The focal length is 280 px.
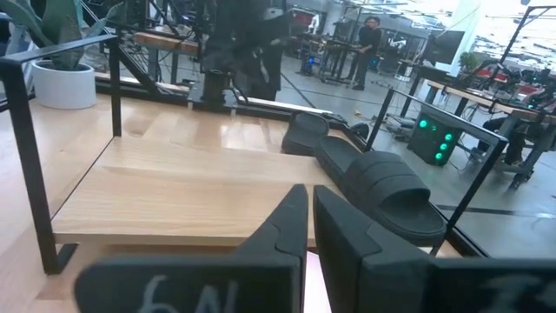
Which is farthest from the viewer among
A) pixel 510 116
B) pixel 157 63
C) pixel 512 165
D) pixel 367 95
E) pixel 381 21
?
pixel 367 95

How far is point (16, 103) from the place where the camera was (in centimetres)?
17.0

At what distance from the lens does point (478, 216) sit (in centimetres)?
231.7

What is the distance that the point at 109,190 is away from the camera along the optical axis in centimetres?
28.7

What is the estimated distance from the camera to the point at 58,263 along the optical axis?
0.800ft

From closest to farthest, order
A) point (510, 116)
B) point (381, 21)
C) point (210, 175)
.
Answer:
point (210, 175)
point (510, 116)
point (381, 21)

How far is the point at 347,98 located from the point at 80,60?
13.979 ft

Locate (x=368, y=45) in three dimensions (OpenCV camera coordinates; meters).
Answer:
(1.328, -1.586, 4.060)

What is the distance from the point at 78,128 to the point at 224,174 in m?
0.307

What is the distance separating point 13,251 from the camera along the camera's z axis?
24.7 cm

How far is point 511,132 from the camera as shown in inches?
114.12

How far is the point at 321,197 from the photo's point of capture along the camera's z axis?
3.57 inches

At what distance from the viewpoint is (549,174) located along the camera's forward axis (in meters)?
3.686

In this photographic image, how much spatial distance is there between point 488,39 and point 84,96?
14.031ft

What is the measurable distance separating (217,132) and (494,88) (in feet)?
11.654

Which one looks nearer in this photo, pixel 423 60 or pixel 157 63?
pixel 157 63

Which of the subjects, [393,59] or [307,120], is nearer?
[307,120]

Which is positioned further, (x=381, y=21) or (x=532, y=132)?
(x=381, y=21)

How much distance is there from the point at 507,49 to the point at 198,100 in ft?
13.148

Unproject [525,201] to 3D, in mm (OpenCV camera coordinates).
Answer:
(2483, 463, 2784)

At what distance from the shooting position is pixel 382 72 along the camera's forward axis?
4.160 meters

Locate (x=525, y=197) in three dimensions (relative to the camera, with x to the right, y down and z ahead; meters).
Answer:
(2.543, 0.438, 2.851)

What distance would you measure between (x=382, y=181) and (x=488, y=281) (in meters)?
0.336
